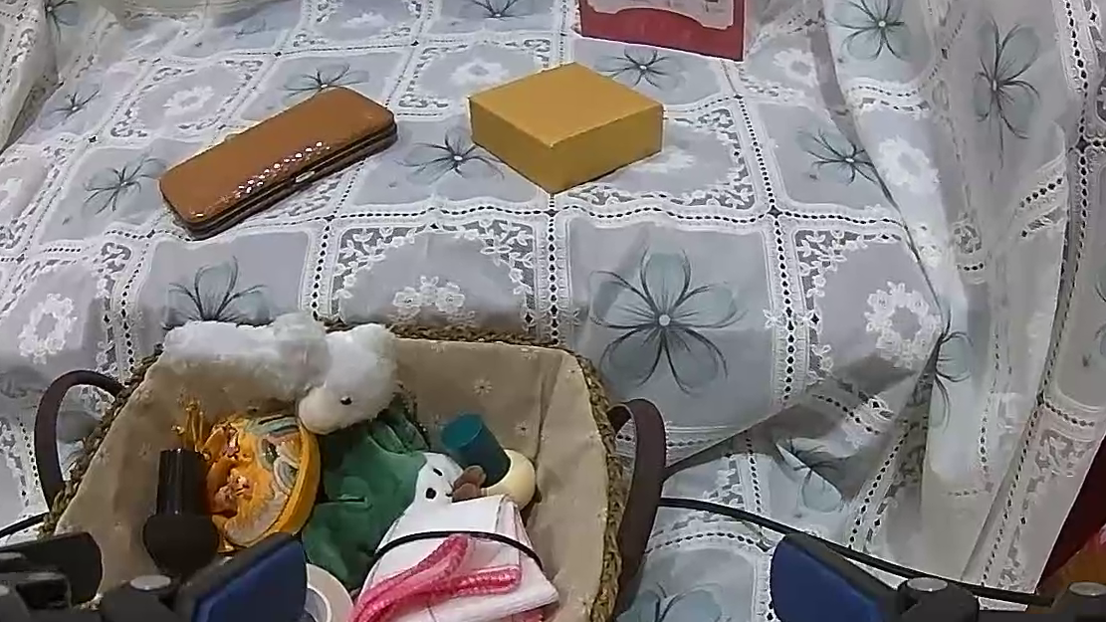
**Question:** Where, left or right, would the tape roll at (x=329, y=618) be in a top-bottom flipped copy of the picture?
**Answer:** left

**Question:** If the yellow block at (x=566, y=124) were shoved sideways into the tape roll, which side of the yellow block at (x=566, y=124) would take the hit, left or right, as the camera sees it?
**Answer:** left

